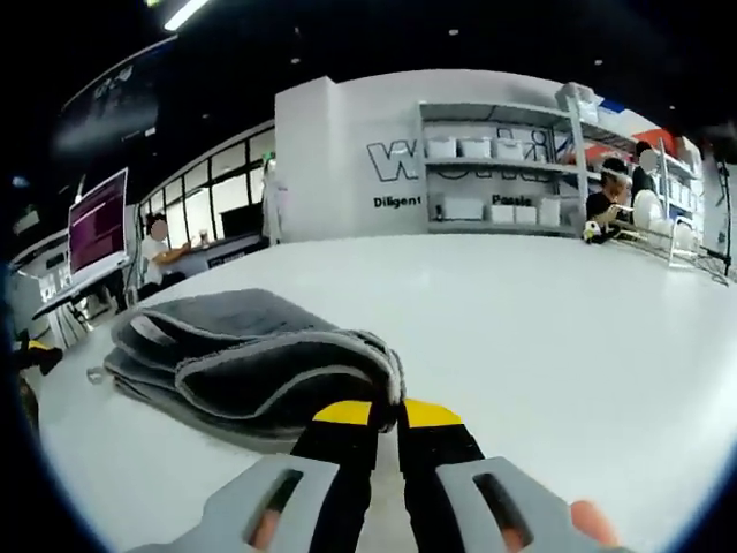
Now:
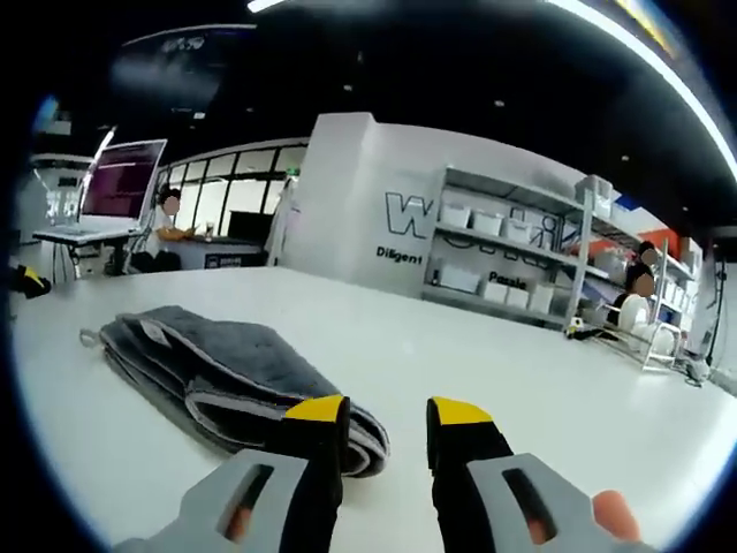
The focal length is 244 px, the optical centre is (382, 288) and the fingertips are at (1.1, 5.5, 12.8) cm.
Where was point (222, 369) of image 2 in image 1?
[204, 334]
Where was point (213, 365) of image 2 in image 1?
[195, 333]
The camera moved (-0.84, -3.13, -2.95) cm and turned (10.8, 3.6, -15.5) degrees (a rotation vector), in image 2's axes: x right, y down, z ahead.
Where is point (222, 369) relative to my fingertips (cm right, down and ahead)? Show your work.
Same point in image 1: (204, 334)
Lens distortion: significant, but it mostly cancels in the depth
With the camera's turn undone = (204, 334) rotated by (-10.8, -3.6, 15.5) degrees = (159, 330)
Disparity in x = 159 - 222 = -63 px
Pixels from centre = 159 - 382 = -223 px
Depth = (focal length × move right - pixels from centre × move ahead) / disparity = (244 × (-0.84) - (-223) × (-2.95)) / (-63) = (-204.96 - 657.85) / (-63) = -862.81 / (-63) = 13.7 cm
Right of the camera ≈ -11.2 cm
Down from the camera ≈ 5.7 cm
Offset = (right, down, depth) - fingertips = (-11.2, 5.7, 13.7) - (1.1, 5.5, 12.8) = (-12.3, 0.2, 0.9) cm
Would closing now pinch that exact spot? no
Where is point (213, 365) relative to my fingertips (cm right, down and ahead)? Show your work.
Same point in image 1: (195, 333)
Lens distortion: too large to triangulate
Estimated depth ≈ 13.4 cm
Right of the camera ≈ -11.8 cm
Down from the camera ≈ 5.4 cm
Offset = (right, down, depth) - fingertips = (-11.8, 5.4, 13.4) - (1.1, 5.5, 12.8) = (-12.9, -0.1, 0.6) cm
Would closing now pinch that exact spot? no
